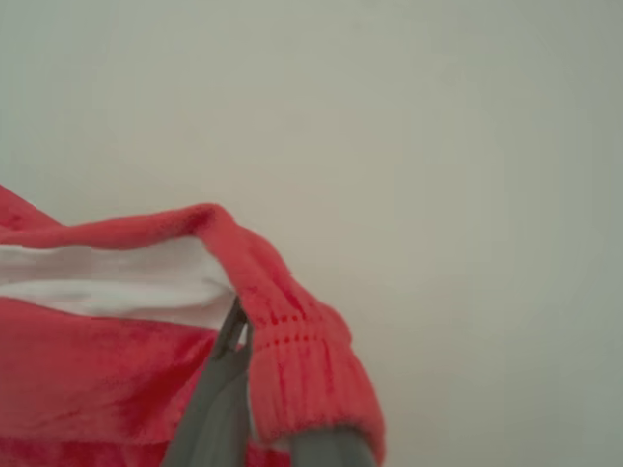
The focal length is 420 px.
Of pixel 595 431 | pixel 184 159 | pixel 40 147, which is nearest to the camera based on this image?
pixel 595 431

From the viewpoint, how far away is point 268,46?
0.34 meters

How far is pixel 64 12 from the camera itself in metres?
0.39

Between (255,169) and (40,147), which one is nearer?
(255,169)

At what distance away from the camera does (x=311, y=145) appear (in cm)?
30.3

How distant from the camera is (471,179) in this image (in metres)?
0.26

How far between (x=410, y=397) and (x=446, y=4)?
0.913 feet

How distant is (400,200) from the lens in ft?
0.83

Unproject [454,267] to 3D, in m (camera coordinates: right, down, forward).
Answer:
(0.081, 0.019, 0.244)

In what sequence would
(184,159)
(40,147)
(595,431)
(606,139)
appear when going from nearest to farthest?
(595,431)
(606,139)
(184,159)
(40,147)

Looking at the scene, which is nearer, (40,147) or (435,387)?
(435,387)

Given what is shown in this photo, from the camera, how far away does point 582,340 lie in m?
0.22

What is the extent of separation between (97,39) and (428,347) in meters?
0.37

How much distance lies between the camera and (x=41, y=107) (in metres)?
0.40

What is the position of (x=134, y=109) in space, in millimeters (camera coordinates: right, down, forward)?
(-151, -105, 364)

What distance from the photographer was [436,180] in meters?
0.26

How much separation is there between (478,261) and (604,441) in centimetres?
12.2

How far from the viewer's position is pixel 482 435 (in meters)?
0.25

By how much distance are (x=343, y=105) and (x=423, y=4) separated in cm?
9.6

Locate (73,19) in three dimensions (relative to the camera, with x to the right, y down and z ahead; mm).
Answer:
(-212, -191, 382)

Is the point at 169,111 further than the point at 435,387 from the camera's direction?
Yes

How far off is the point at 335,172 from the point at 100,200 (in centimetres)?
21.8

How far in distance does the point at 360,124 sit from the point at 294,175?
0.06 meters
